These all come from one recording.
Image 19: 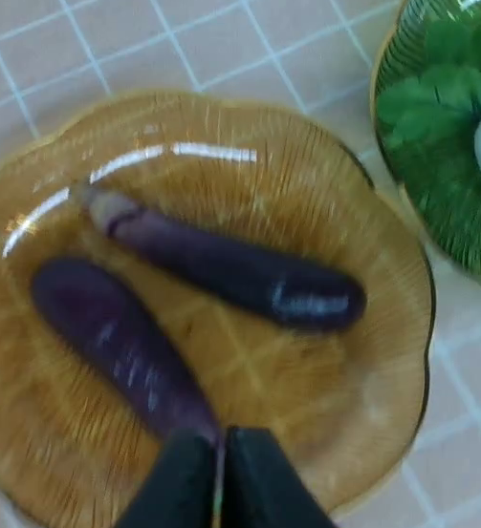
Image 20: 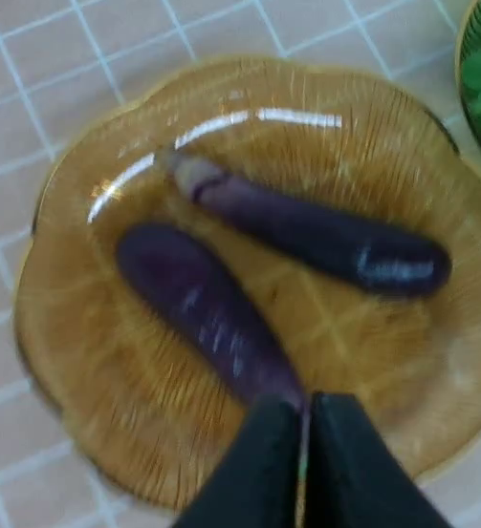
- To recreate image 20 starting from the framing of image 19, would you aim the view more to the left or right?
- Left.
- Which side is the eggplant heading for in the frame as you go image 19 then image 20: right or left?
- Right.
